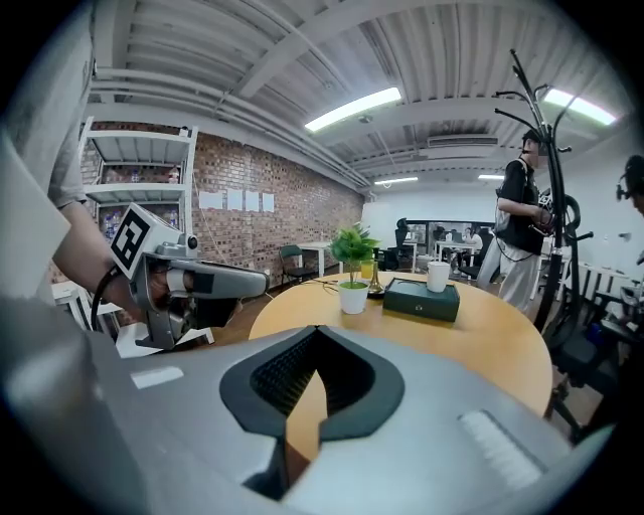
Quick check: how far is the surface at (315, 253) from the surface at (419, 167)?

4.19 m.

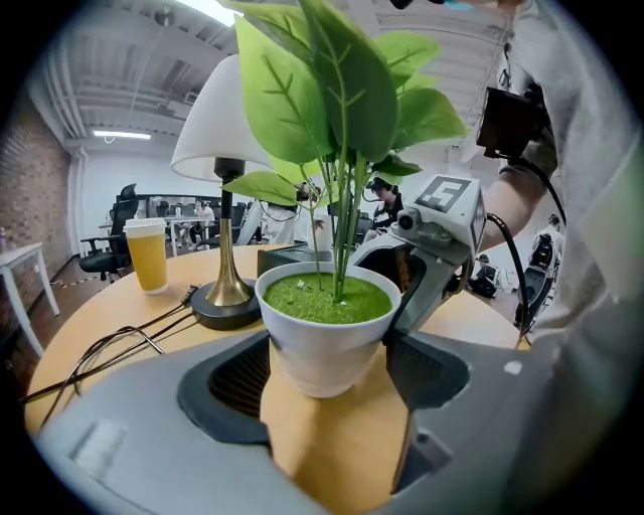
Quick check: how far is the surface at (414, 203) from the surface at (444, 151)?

4.42 m.

